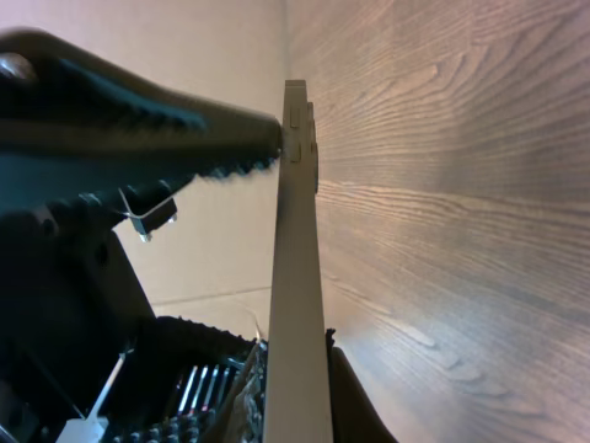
Input: Which is the closer of the two, the spot at [51, 196] or the spot at [203, 282]?
Output: the spot at [51, 196]
Input: The spot at [165, 254] or the spot at [323, 391]: which one is farther away from the camera?
Output: the spot at [165, 254]
Input: Let me know the depth of the spot at [320, 126]. Round it.
Output: about 67 cm
